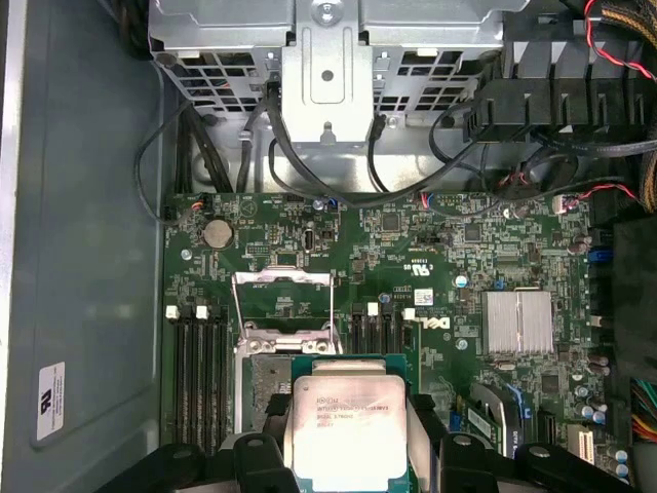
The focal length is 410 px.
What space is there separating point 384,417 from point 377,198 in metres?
0.164

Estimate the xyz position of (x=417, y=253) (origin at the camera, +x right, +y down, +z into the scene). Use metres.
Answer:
(0.065, 0.001, 0.289)

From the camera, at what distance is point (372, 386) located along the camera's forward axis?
15.7cm

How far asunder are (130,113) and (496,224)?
254 mm

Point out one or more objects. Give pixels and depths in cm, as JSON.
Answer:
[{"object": "finned heat sink", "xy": [518, 320], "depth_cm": 27.7}, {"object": "cpu cover", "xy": [284, 298], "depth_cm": 28.9}]

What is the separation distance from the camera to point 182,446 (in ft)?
0.353

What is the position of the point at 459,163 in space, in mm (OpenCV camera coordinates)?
(92, -60, 281)

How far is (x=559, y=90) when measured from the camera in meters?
0.219

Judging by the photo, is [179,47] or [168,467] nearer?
[168,467]

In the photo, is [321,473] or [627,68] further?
[627,68]

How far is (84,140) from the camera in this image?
199 mm

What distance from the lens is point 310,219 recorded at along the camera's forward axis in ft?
0.956

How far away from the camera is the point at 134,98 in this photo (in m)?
0.253

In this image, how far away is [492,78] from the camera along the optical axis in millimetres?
226

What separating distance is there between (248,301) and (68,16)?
18.8cm

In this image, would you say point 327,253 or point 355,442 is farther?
point 327,253

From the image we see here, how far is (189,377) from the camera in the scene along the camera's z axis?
282mm

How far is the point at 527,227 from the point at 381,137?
0.409 feet
